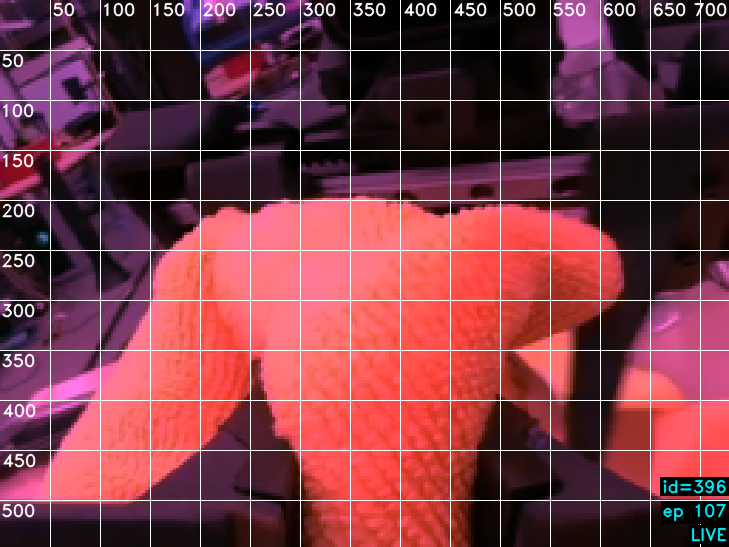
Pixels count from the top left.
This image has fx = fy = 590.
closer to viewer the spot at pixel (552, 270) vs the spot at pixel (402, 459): spot at pixel (402, 459)
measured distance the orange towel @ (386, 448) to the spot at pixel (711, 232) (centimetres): 10
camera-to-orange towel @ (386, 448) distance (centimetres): 7
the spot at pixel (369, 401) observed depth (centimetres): 8
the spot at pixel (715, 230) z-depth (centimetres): 13
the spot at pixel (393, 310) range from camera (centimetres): 8
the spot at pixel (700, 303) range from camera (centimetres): 48
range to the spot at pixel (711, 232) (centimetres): 13
